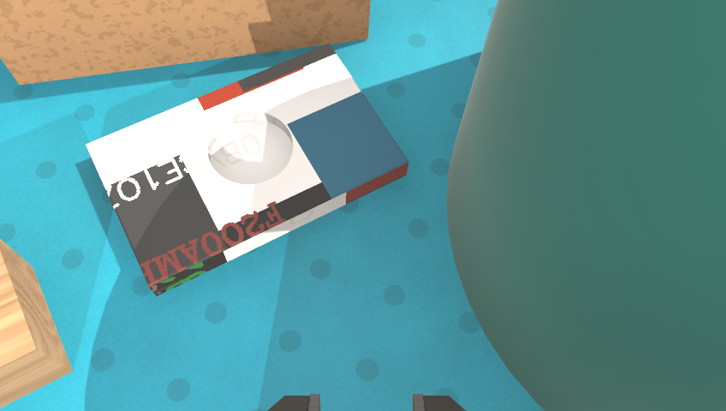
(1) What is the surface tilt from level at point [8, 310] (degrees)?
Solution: Roughly 0 degrees
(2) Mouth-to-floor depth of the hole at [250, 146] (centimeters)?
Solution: Roughly 0.5 centimeters
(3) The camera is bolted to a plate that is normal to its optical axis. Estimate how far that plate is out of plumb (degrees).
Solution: Roughly 64 degrees
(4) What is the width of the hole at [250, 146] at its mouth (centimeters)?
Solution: Roughly 2.4 centimeters
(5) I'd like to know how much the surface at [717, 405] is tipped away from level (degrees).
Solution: Roughly 90 degrees
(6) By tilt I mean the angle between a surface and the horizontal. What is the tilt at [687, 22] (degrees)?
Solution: Roughly 90 degrees
